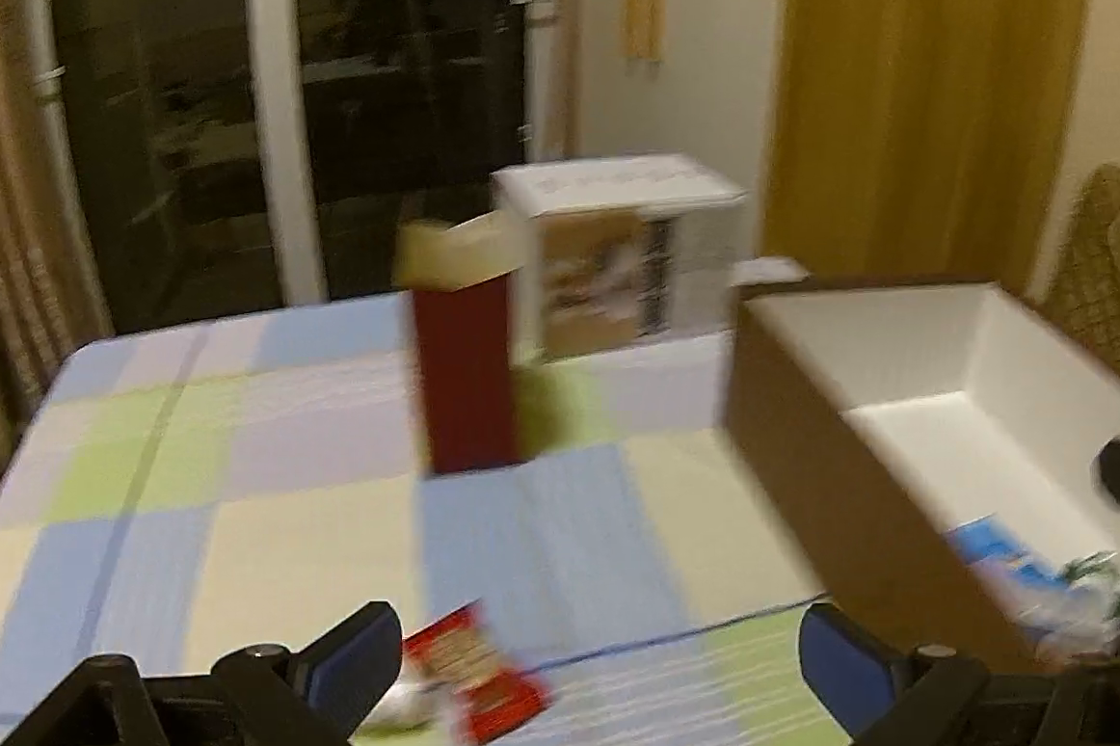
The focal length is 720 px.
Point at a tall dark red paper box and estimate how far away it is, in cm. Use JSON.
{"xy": [459, 327], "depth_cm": 41.7}
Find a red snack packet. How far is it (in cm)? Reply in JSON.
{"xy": [496, 697], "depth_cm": 32.8}
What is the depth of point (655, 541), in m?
0.438
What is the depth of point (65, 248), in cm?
130.6
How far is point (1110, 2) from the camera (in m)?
0.659
